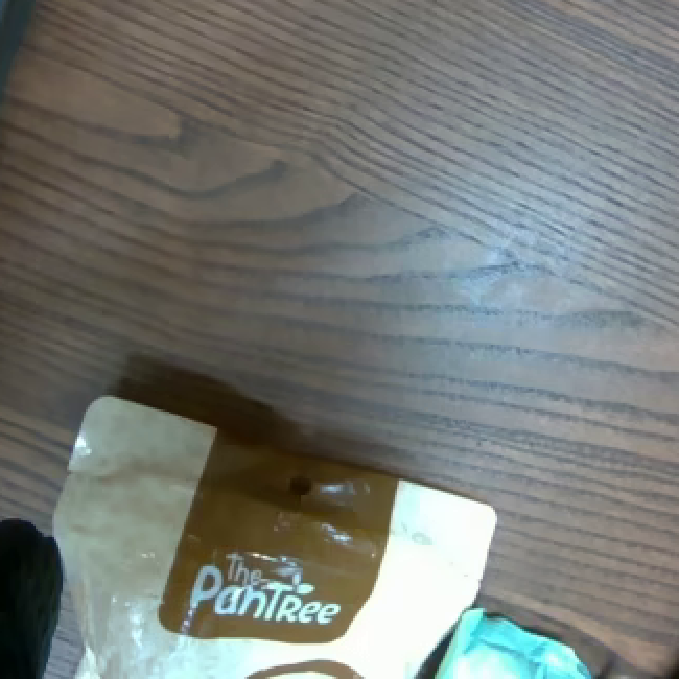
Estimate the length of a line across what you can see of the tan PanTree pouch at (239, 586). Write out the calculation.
Physical size ≈ 14.1 cm
Endpoints: (58, 535), (438, 642)
Size in the image = √((438 − 58)² + (642 − 535)²) = 395 px
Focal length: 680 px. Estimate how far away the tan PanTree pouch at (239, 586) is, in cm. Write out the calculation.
Depth = focal length × physical size / size in the image = 680 × 14.1 / 395 = 24.3 cm
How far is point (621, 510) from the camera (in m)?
0.268
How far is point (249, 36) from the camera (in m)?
0.241
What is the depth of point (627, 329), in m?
0.260
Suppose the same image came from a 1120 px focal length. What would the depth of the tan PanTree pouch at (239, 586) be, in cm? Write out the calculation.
Depth = focal length × physical size / size in the image = 1120 × 14.1 / 395 = 40.0 cm
